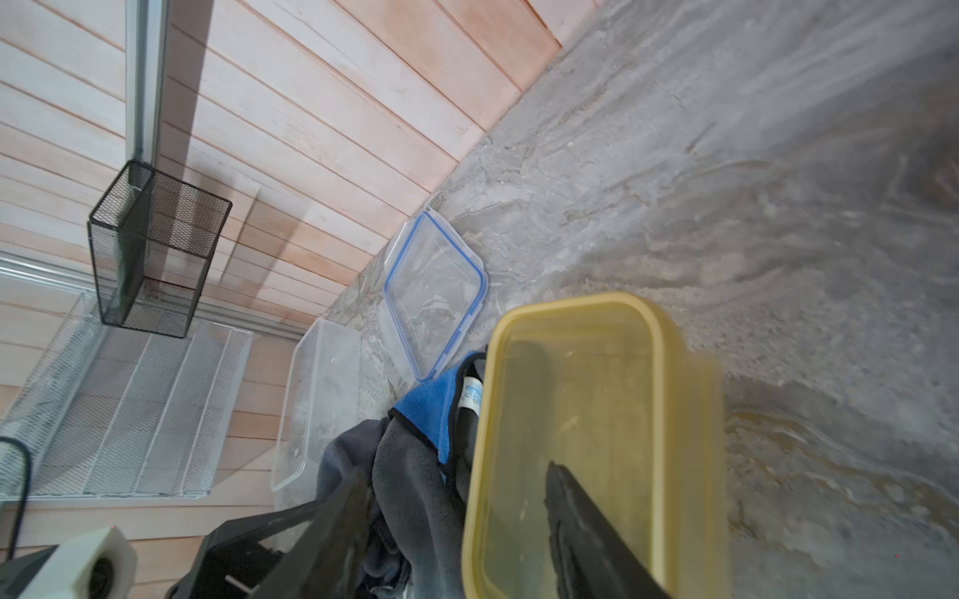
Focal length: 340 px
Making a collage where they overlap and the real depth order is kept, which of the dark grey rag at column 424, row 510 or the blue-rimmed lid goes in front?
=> the dark grey rag
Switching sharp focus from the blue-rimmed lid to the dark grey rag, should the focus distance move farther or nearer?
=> nearer
